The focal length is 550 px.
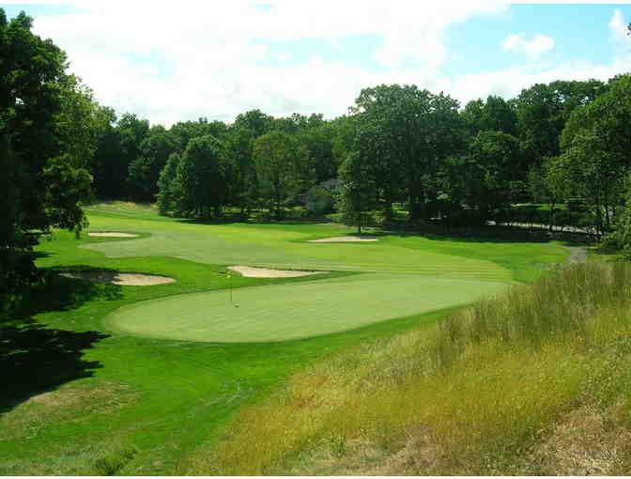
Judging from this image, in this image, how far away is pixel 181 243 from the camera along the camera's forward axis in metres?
49.2

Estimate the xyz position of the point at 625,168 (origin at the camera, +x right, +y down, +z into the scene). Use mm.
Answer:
(27854, -6363, 49375)

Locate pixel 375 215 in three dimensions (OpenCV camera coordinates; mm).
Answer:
(8542, -3430, 78812)

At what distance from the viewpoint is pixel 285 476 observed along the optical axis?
7008mm

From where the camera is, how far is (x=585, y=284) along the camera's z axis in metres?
12.7

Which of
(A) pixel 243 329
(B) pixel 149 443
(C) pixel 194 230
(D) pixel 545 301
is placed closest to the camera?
(B) pixel 149 443

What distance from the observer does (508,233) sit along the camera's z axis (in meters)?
62.7

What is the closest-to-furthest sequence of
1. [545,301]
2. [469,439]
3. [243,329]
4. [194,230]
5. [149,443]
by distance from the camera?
[469,439] < [149,443] < [545,301] < [243,329] < [194,230]

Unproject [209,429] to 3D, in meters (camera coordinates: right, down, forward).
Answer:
(-2.09, 3.77, 10.90)

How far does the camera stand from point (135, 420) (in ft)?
38.9

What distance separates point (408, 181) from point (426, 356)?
63535 mm

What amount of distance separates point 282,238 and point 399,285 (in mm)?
31977

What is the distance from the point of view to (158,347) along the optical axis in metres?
17.1

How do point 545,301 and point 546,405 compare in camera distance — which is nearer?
point 546,405

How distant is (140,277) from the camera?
3109 cm

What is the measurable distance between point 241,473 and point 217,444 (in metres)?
2.18

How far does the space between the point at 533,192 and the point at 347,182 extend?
2311 cm

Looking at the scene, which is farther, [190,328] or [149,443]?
[190,328]

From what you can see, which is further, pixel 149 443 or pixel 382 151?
pixel 382 151

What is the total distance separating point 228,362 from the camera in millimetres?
15719

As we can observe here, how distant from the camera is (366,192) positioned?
6888cm

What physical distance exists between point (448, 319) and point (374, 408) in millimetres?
5173

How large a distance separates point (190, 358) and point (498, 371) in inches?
390
